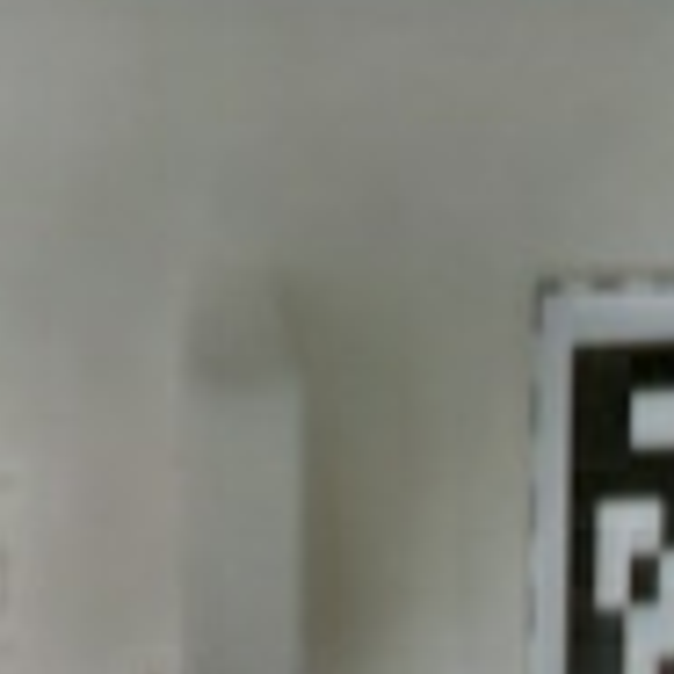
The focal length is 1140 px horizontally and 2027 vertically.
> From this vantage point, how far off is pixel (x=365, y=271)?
I'd say 8.7 cm.
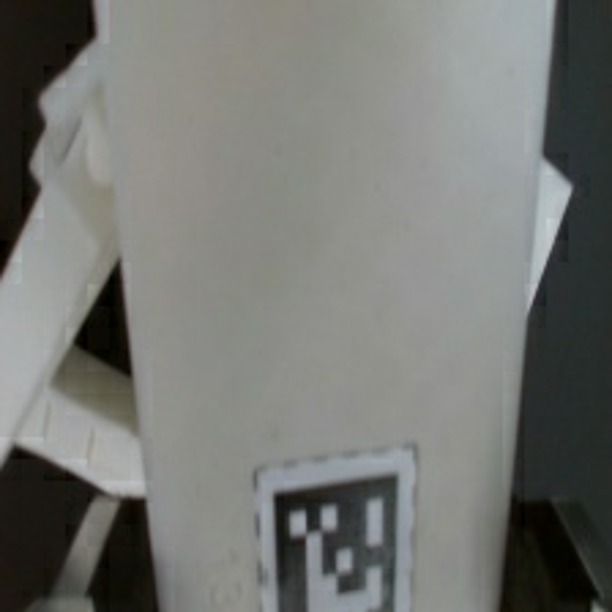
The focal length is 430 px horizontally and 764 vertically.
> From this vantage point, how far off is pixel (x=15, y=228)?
I'd say 21.3 cm.
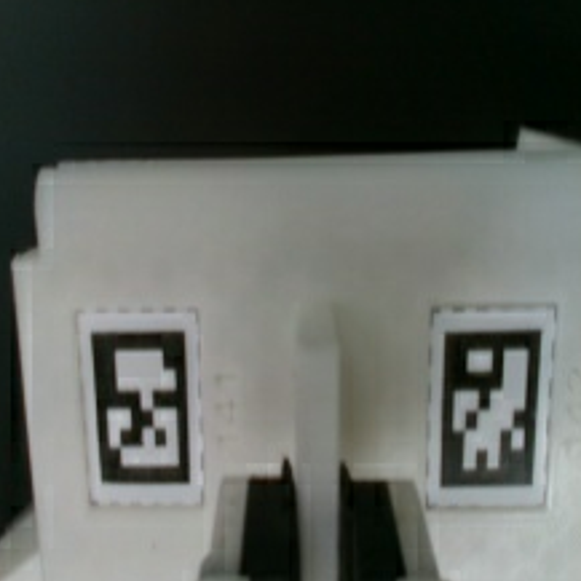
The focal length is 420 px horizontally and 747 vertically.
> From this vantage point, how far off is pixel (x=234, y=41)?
I'd say 16.1 cm.
